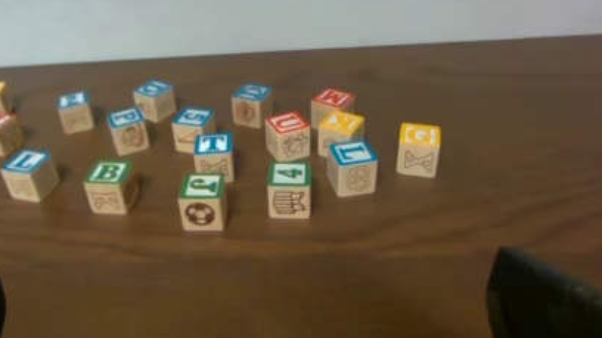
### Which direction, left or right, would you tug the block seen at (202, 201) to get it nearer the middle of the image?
Right

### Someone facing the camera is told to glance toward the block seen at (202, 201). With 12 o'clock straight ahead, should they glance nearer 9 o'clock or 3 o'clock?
3 o'clock

